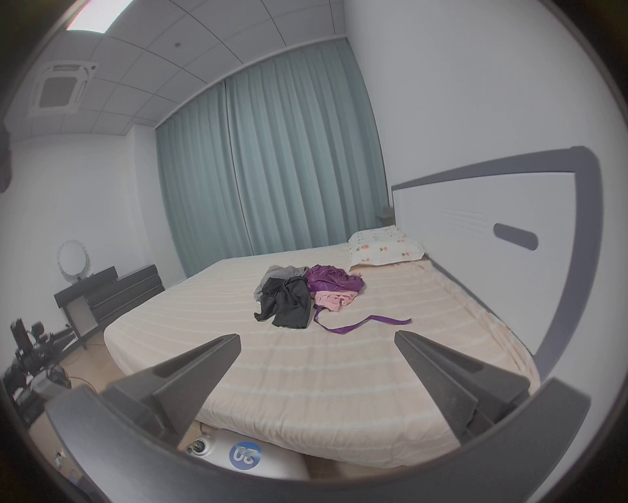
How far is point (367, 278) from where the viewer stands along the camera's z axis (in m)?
0.808

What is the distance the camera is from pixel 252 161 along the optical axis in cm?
180.1

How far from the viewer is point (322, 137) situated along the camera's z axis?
1.599 m

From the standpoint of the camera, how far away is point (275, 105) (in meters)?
1.556

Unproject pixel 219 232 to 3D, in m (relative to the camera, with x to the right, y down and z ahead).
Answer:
(-1.291, -0.274, 2.160)

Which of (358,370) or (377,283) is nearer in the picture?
(358,370)

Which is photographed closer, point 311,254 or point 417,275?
point 417,275

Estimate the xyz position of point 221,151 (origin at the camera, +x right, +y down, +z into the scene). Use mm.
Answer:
(-1174, -1291, 1821)

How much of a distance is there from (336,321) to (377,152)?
1725mm

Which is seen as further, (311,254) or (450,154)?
(311,254)

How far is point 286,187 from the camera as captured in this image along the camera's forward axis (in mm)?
1826

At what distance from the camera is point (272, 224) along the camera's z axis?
1983mm

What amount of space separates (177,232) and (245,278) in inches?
86.37

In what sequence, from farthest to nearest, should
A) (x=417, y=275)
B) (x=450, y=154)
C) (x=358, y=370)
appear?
(x=417, y=275), (x=450, y=154), (x=358, y=370)

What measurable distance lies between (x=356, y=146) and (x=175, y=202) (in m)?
2.723

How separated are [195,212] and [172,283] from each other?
129.7 centimetres

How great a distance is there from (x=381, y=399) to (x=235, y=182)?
230.2 cm

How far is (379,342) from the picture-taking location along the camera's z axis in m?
0.425

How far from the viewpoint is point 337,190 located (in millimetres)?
1744

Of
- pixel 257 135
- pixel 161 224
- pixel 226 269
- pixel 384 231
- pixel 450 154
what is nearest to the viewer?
pixel 450 154

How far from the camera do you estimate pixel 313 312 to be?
63.8cm

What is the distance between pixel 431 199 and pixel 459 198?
0.234 m

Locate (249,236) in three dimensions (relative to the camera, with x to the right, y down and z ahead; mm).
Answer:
(-821, -191, 2086)
